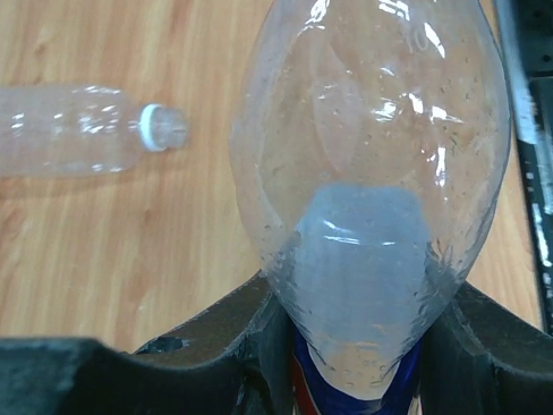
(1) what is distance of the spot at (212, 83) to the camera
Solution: about 15.2 inches
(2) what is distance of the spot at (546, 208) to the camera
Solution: about 11.8 inches
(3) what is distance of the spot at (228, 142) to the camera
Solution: about 14.5 inches
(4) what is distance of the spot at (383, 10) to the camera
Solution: about 2.9 inches
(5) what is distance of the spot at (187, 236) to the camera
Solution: about 13.9 inches
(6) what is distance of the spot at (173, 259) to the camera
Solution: about 13.7 inches
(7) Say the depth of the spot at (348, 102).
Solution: about 3.0 inches
